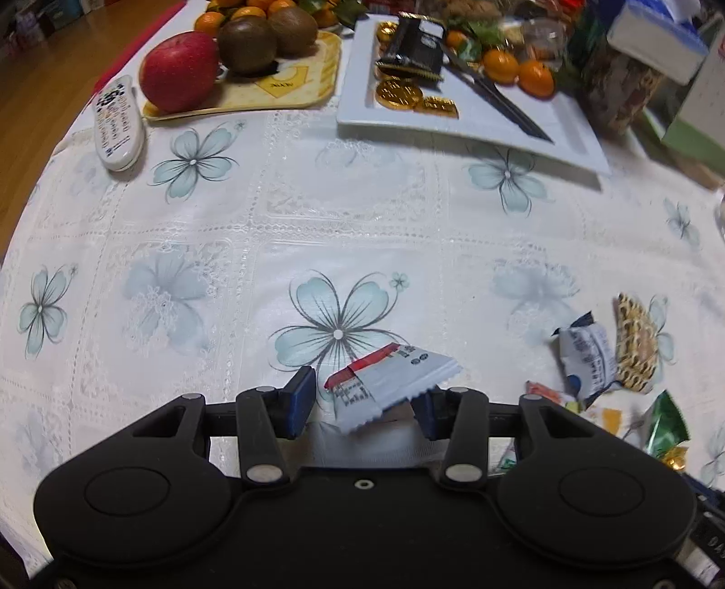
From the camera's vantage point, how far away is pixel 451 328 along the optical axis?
200mm

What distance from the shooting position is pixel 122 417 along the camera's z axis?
165 mm

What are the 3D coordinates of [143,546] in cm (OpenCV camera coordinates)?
(-3.6, 4.0, 3.4)

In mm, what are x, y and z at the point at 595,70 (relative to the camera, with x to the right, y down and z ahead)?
(246, -244, 238)

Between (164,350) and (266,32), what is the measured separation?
0.953 feet

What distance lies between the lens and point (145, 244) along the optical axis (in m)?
0.20

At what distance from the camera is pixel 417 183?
0.23m

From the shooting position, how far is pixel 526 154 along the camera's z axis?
0.26m

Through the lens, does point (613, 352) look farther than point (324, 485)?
Yes

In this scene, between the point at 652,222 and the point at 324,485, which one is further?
the point at 652,222

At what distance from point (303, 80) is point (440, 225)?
7.68 inches

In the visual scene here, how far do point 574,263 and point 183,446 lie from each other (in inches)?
10.31

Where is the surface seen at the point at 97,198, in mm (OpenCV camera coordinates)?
(-235, -86, 217)

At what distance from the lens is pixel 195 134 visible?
0.24m

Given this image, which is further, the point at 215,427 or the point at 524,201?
the point at 524,201

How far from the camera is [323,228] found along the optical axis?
21.7 centimetres

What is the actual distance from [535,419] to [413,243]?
6.08 inches

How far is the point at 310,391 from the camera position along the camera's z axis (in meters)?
0.14

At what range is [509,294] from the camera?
210mm

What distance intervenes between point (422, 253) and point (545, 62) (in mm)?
286

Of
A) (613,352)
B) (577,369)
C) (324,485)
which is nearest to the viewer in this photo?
(324,485)

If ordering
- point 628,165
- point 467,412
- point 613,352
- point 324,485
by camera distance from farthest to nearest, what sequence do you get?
point 628,165
point 613,352
point 467,412
point 324,485

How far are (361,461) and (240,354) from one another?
0.09m
